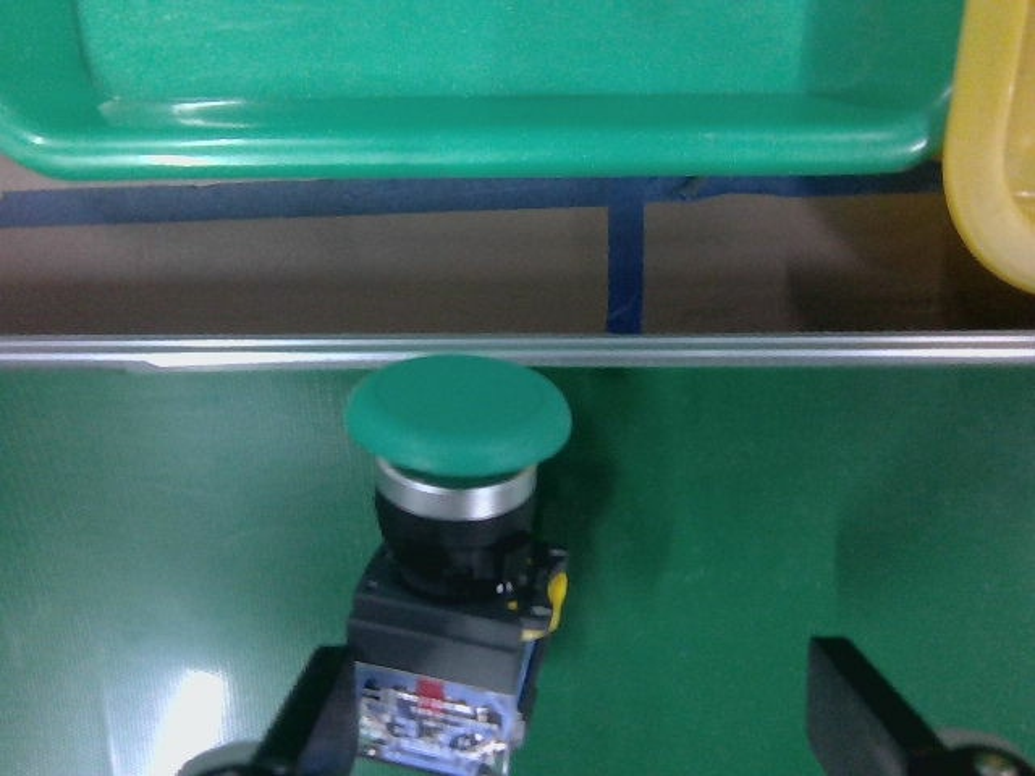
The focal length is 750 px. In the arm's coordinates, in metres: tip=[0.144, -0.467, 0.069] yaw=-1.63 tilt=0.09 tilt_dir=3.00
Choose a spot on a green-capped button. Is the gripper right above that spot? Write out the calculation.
Green-capped button: at (443, 416)
Where the gripper would land: (574, 647)
Gap right in the picture ≈ -0.025 m
Gap up in the picture ≈ 0.059 m
Picture right, in the arm's axes = (cos(yaw), sin(yaw)) = (cos(-1.63), sin(-1.63)) = (-0.059, -0.998)
Picture up, in the arm's axes = (-sin(yaw), cos(yaw)) = (0.998, -0.059)
Move = gap right * picture right + gap up * picture up = -0.025 * (-0.059, -0.998) + 0.059 * (0.998, -0.059) = (0.060, 0.021) m
Goal = tip + move = (0.144, -0.467) + (0.060, 0.021) = (0.204, -0.446) m
Length of the move = sqrt(0.060^2 + 0.021^2) = 0.064 m
Lined up (within 0.02 m)? 0.064 >= 0.02, so no
